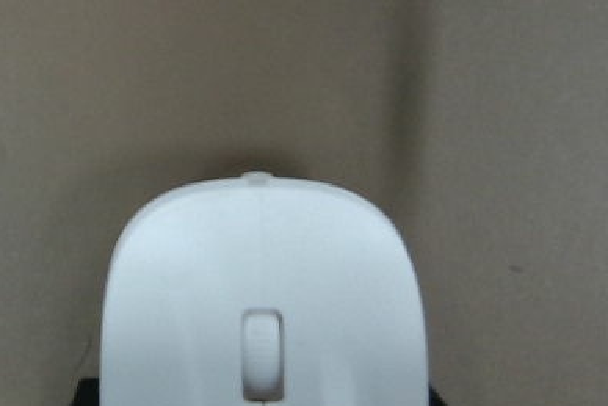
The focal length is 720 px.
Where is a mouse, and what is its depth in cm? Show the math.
Pixel: (265, 350)
Endpoints: (101, 349), (425, 349)
Size in pixels = 425 − 101 = 324 px
Real size ≈ 5.7 cm
Depth = focal length × real size / size in pixels = 720 × 5.7 / 324 = 12.7 cm
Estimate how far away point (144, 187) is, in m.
0.145
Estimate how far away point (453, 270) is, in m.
0.147
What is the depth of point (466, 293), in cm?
14.8
